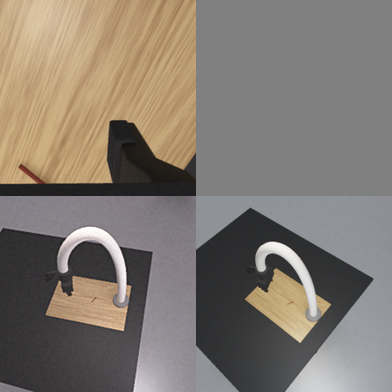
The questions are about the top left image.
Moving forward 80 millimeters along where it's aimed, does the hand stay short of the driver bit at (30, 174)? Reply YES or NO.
YES
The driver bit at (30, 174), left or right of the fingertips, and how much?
Something like 18 millimeters left.
